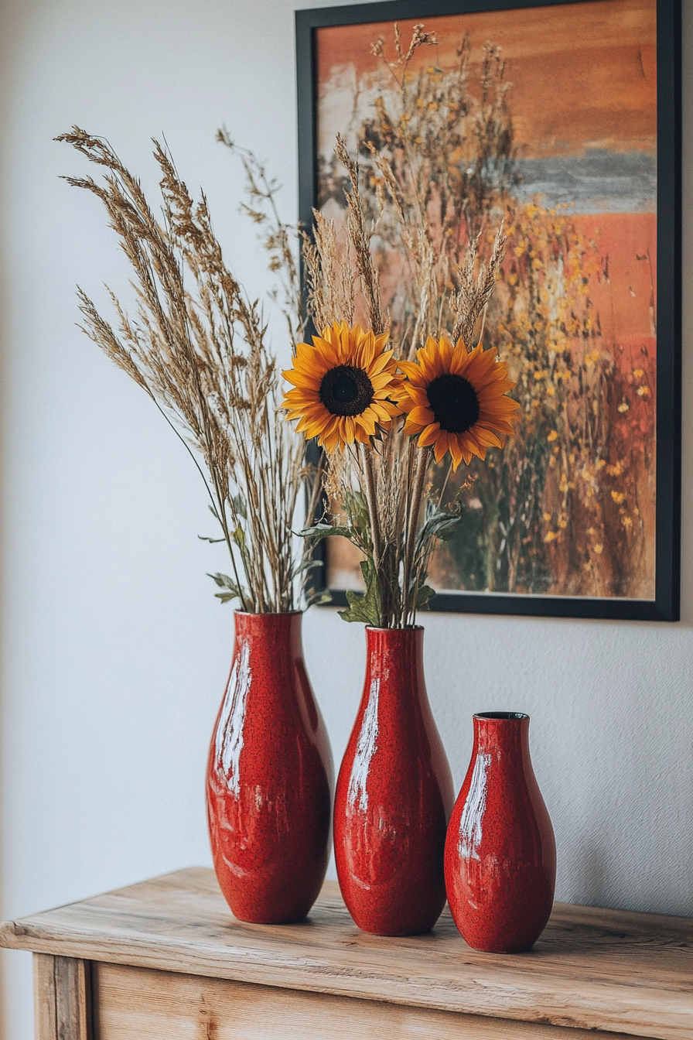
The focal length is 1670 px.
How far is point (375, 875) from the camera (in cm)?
140.7
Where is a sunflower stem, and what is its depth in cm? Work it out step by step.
Pixel: (412, 535)
Edge pixels: (404, 625), (421, 448)
Span in pixels = sqrt((421 - 404)^2 + (625 - 448)^2) = 178 px
True span ≈ 15.3 cm
Distance from the camera = focal length * true span / span in pixels = 1670 * 15.3 / 178 = 143.5 cm
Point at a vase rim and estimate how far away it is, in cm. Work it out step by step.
Pixel: (268, 614)
Edge pixels: (233, 613), (303, 611)
Span in pixels = sqrt((303 - 233)^2 + (613 - 611)^2) = 70 px
True span ≈ 6.2 cm
Distance from the camera = focal length * true span / span in pixels = 1670 * 6.2 / 70 = 147.9 cm
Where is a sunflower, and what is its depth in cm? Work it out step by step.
Pixel: (457, 399)
Edge pixels: (426, 340), (486, 456)
Span in pixels = sqrt((486 - 426)^2 + (456 - 340)^2) = 131 px
True span ≈ 10.7 cm
Distance from the camera = focal length * true span / span in pixels = 1670 * 10.7 / 131 = 136.4 cm
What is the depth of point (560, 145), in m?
1.55
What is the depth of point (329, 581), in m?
1.65
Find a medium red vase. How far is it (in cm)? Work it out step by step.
Pixel: (269, 777)
Edge pixels: (269, 614), (269, 924)
Span in pixels = 924 - 614 = 310 px
True span ≈ 27.0 cm
Distance from the camera = focal length * true span / span in pixels = 1670 * 27.0 / 310 = 145.5 cm
